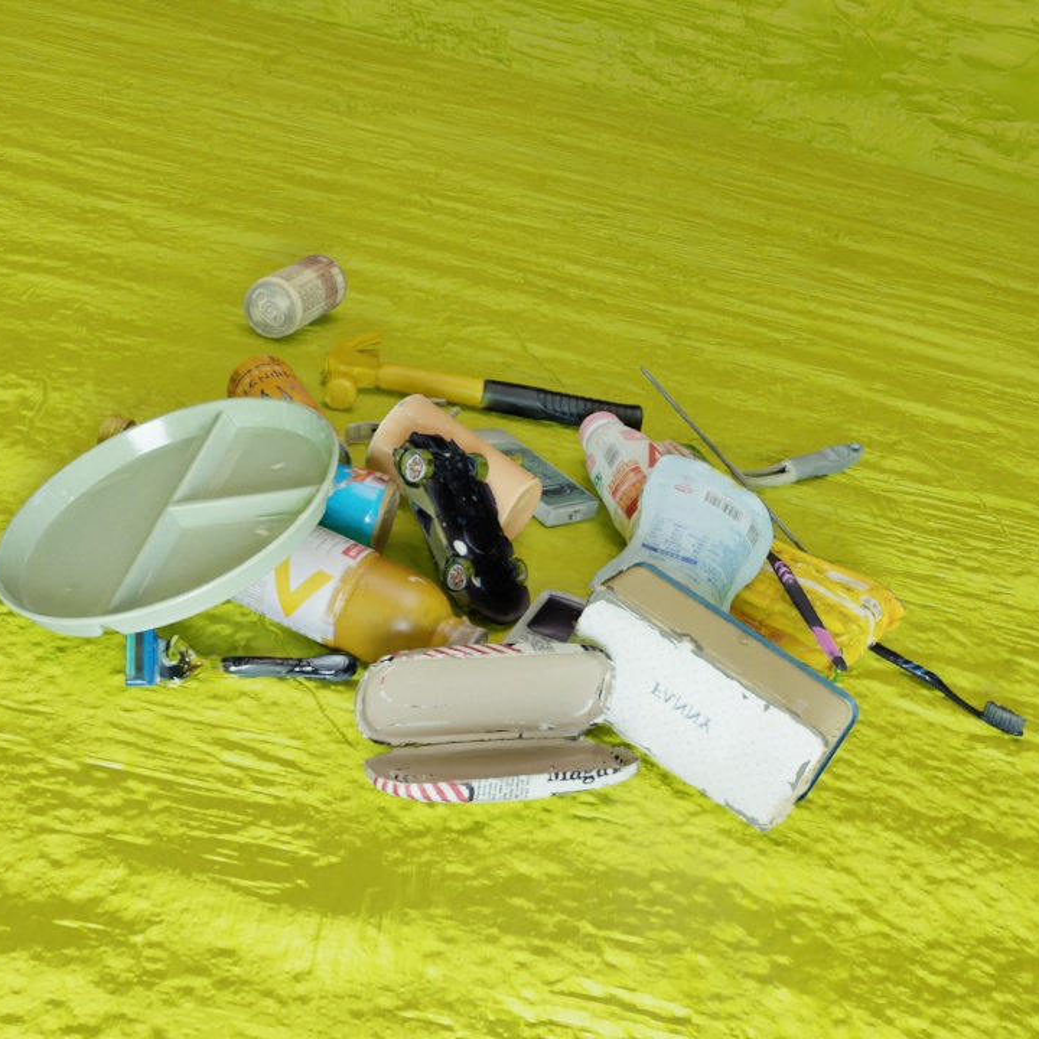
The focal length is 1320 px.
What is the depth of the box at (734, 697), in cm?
80.5
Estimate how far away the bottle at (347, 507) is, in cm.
95.0
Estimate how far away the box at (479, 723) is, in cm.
75.3
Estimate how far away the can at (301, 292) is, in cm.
129.1
